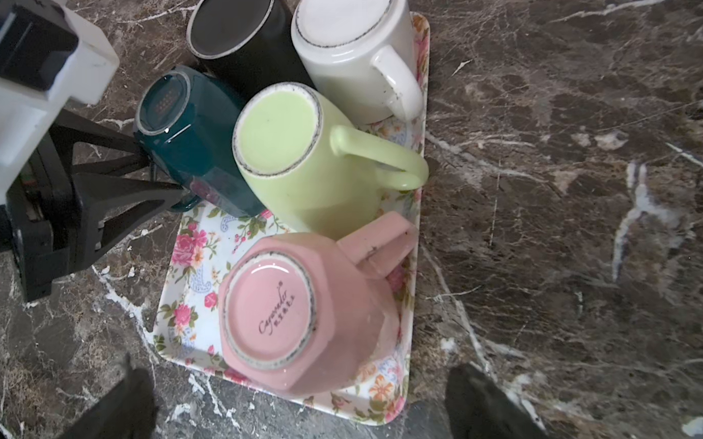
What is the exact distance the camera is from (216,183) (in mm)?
234

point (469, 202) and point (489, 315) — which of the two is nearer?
point (489, 315)

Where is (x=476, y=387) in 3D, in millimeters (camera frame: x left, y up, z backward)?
(-29, -37, -90)

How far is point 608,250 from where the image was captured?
229 millimetres

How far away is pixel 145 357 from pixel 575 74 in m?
0.41

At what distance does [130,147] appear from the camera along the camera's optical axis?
0.22m

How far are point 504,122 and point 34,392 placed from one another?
1.632 feet

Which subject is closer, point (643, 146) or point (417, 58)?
point (643, 146)

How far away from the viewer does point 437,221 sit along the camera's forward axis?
25.9 cm

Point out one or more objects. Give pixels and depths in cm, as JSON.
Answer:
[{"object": "floral tray", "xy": [185, 305], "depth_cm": 29.4}, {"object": "teal mug", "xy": [185, 136], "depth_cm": 20.3}, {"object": "pink mug", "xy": [279, 305], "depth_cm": 15.4}]

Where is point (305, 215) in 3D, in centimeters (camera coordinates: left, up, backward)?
(2.9, 0.3, -20.5)

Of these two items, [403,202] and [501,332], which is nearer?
[501,332]

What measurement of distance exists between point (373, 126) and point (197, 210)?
18.1cm

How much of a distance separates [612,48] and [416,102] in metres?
0.14

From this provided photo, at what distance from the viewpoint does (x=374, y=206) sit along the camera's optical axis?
257 mm

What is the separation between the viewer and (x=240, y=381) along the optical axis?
9.80 inches

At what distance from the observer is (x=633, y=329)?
0.22m

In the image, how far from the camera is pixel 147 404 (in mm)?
90
